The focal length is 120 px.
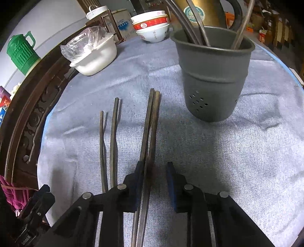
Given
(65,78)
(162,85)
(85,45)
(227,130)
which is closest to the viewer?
(227,130)

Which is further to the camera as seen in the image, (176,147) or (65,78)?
(65,78)

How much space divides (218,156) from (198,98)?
7.0 centimetres

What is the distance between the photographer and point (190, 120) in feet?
0.485

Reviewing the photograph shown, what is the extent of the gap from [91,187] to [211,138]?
185 millimetres

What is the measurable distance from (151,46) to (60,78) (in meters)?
0.426

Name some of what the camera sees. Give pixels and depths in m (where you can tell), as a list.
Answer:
- green thermos (21,55)
- grey perforated utensil holder (212,76): 0.078 m

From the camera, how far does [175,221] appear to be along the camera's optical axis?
0.102 m

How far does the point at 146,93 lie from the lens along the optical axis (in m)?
0.194

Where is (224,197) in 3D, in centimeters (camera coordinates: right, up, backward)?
(5.0, -4.5, -6.3)

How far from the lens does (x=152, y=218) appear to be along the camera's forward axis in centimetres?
11.0

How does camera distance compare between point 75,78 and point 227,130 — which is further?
point 75,78

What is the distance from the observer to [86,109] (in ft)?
0.769

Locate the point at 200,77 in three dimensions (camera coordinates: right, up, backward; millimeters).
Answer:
(39, 49, -86)

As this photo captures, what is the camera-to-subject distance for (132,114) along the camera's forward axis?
18.3 centimetres

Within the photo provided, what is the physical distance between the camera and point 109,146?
0.552 ft

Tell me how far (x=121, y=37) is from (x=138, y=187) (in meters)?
1.538

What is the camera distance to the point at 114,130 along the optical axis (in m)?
0.173
